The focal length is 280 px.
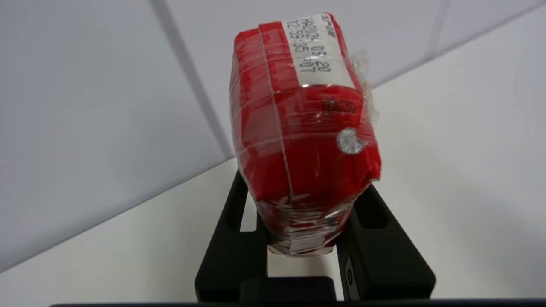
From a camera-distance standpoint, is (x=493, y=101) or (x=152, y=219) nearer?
(x=152, y=219)

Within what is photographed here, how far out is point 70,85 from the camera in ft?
0.90

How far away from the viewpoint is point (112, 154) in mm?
349

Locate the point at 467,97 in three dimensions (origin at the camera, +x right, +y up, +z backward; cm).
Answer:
(31.1, 9.9, -44.6)

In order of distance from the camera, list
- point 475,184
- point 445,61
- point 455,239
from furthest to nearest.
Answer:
1. point 445,61
2. point 475,184
3. point 455,239

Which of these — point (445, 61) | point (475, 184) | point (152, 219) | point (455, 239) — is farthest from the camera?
point (445, 61)

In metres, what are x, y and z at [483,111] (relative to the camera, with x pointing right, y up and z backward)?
(0.319, 0.070, -0.421)

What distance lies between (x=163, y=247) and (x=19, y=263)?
0.725ft

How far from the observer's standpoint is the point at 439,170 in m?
0.37

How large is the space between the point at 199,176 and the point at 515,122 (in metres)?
0.48

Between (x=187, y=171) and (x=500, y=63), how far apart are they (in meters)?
0.57

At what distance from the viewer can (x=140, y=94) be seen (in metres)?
0.31

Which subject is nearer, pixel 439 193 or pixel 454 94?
pixel 439 193

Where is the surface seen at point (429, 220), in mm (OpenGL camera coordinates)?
(183, -76, -329)

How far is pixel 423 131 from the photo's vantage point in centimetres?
41.6

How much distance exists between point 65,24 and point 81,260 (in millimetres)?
298

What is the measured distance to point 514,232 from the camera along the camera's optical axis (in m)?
0.30

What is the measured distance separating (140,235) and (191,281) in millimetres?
110

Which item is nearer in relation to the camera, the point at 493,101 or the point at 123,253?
the point at 123,253

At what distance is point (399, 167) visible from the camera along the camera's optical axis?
0.38m

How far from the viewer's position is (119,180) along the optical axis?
0.38m

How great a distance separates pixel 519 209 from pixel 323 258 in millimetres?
238

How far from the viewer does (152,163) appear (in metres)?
0.39
